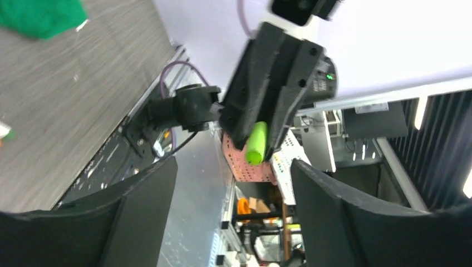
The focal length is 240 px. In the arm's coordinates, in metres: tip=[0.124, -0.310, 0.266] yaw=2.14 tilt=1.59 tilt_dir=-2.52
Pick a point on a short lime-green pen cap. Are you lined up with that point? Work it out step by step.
Short lime-green pen cap: at (256, 142)
Going straight down, the gripper lands at: (231, 163)
Offset right in the picture ≈ -0.007 m, ignoring height (the point only appears right of the landing spot because of the viewpoint)
Offset up in the picture ≈ 0.007 m
Picture right, in the arm's axes = (cos(yaw), sin(yaw)) = (cos(2.14), sin(2.14)) = (-0.539, 0.842)
Picture up, in the arm's axes = (-sin(yaw), cos(yaw)) = (-0.842, -0.539)
Move = offset right × picture right + offset up × picture up = -0.007 × (-0.539, 0.842) + 0.007 × (-0.842, -0.539) = (-0.002, -0.010) m
Target = tip + move = (0.124, -0.310) + (-0.002, -0.010) = (0.122, -0.320) m
Distance to move = √((-0.002)² + (-0.010)²) = 0.010 m
Lined up (within 0.02 m)? 0.010 < 0.02, so yes
